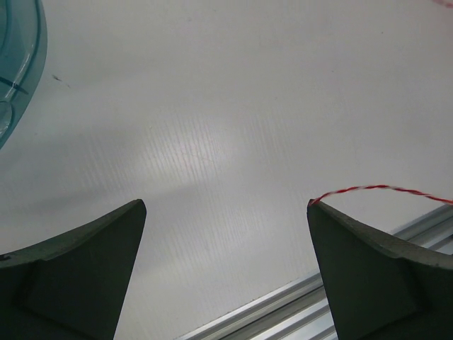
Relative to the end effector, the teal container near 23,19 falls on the left.
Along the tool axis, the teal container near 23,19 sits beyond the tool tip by 9 cm.
